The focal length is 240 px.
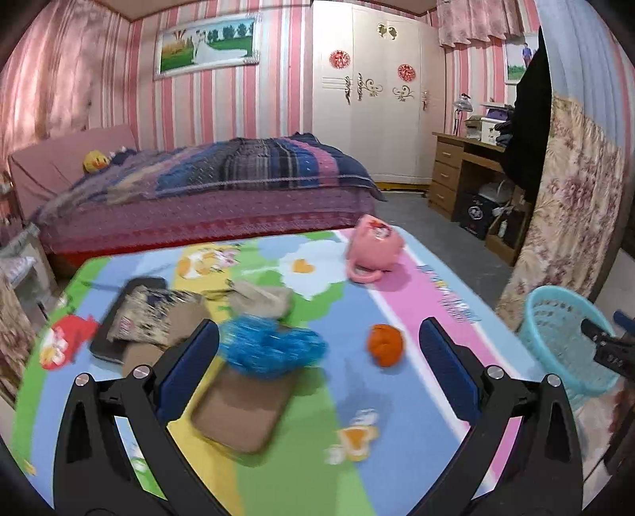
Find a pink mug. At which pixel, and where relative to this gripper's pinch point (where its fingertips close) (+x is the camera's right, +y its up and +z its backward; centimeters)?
(375, 246), offset (8.2, 4.3, -20.6)

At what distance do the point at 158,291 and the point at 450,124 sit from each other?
3.03 metres

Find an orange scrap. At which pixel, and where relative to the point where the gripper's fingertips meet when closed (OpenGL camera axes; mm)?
[384, 344], offset (66, -56, -94)

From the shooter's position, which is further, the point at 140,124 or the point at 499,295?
the point at 140,124

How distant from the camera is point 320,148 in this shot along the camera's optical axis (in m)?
1.34

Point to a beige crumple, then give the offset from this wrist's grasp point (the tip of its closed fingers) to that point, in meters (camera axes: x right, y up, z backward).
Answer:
(264, 300), offset (-0.062, -0.021, -0.149)

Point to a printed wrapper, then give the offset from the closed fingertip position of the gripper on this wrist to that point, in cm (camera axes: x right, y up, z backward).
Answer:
(157,314), offset (-18.7, -3.7, -10.6)

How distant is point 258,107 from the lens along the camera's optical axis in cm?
243.6

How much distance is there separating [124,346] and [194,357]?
8.66 inches

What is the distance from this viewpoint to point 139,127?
2.15m

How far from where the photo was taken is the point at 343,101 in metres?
2.06

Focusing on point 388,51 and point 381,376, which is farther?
point 388,51

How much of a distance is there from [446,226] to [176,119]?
3.10 metres

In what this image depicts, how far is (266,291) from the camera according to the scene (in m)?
0.29

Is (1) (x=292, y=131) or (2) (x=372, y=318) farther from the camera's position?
(1) (x=292, y=131)

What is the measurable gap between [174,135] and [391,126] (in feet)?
8.22

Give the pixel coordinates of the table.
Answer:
[397,468]

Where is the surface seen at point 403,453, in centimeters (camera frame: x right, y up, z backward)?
(7.1, -16.7, -14.3)

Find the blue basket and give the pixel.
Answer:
(564, 341)

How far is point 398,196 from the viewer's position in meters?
2.40

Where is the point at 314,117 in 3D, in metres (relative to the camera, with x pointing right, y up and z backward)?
(-0.023, 1.287, -2.091)

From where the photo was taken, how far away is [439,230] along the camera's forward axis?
1.72m

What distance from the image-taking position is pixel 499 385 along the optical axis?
0.05 meters
